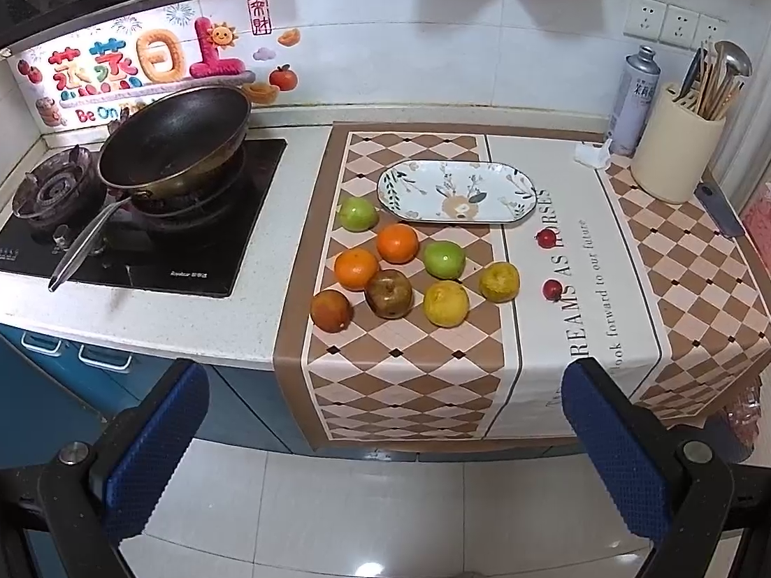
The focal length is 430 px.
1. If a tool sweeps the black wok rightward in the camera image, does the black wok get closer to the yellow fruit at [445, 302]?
yes
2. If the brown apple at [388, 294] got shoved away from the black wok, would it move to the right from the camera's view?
yes
